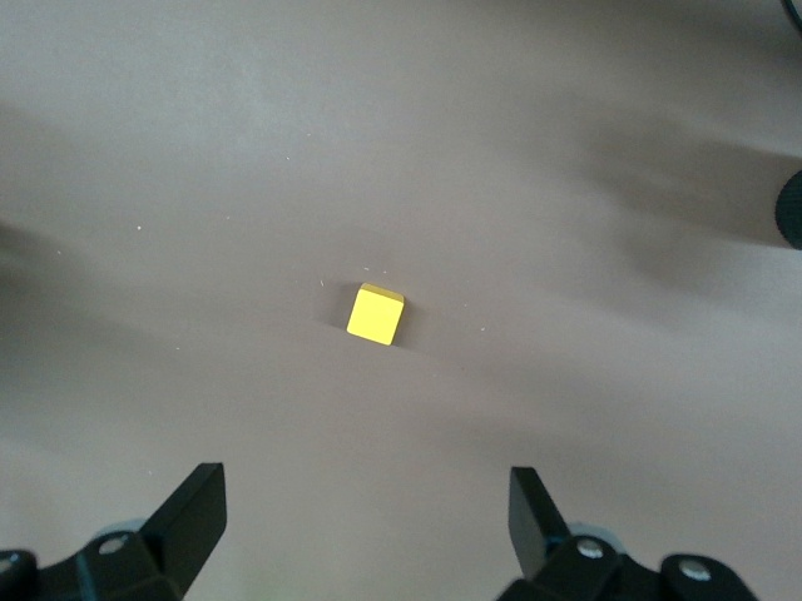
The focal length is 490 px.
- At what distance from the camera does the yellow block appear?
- 51.3 centimetres
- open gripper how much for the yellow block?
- 5.0 centimetres
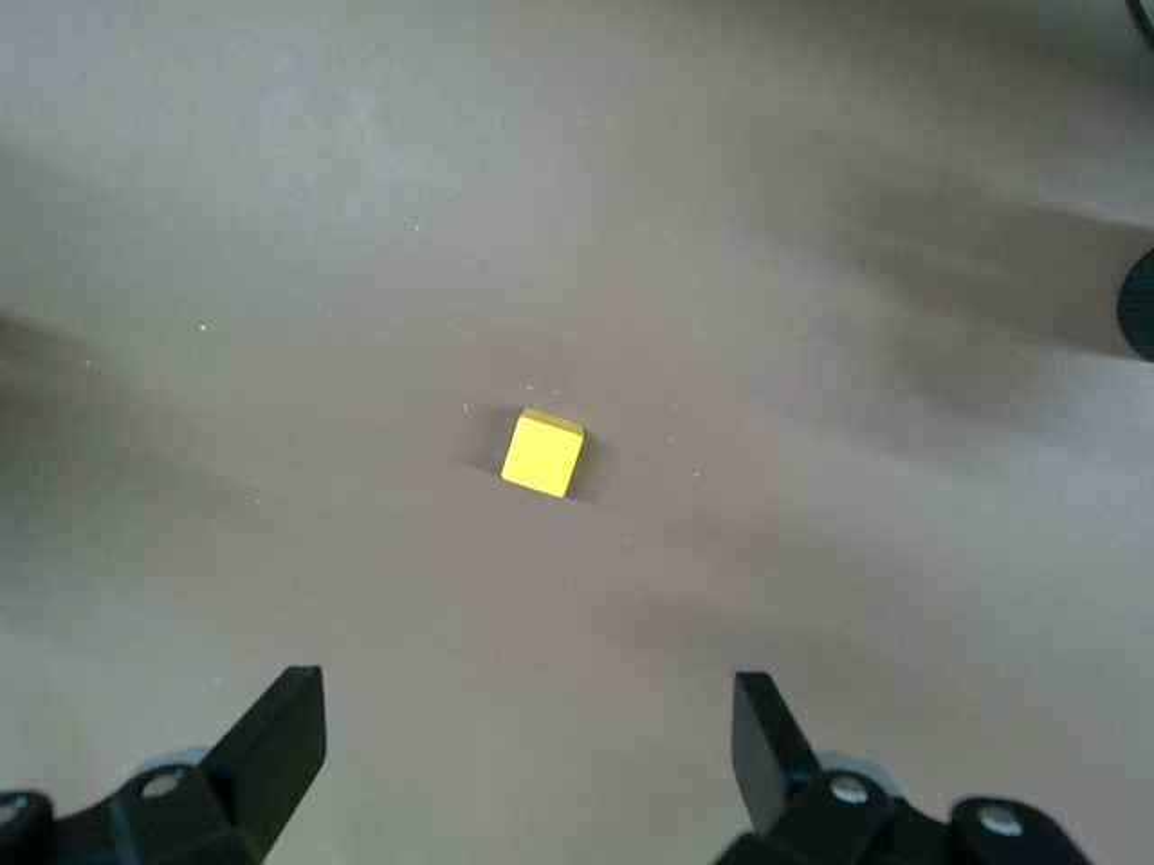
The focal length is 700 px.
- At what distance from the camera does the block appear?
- 51.3 centimetres
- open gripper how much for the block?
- 5.3 centimetres
